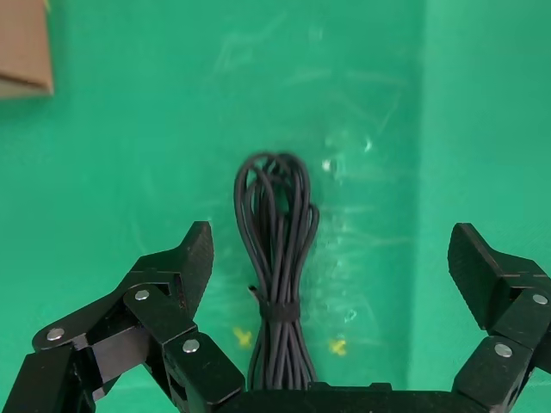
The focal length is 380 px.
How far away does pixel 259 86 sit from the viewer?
0.215 m

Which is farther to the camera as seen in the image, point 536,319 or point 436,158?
point 436,158

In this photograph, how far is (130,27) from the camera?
22.9 centimetres

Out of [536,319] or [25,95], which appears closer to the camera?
[536,319]

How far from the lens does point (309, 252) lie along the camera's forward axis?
0.222 metres

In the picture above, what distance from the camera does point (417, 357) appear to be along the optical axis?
216mm

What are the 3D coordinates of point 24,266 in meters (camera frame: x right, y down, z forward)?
(-0.171, 0.041, 0.272)

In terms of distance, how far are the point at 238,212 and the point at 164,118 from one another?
0.246ft

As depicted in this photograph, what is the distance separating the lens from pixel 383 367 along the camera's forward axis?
222 mm

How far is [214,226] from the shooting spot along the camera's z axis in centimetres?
23.4

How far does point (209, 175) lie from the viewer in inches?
9.06

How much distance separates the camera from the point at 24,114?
254mm

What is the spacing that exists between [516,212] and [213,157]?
0.569 feet

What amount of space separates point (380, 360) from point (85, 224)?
207 millimetres

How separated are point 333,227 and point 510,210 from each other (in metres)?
0.097

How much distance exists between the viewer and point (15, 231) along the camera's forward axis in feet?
0.882

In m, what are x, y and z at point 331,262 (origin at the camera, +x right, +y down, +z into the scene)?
(0.033, 0.033, 0.219)

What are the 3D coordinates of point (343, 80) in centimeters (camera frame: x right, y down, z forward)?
(3.8, -6.9, 20.3)

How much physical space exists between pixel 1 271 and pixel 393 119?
0.281 m

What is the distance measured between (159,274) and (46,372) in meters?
0.041
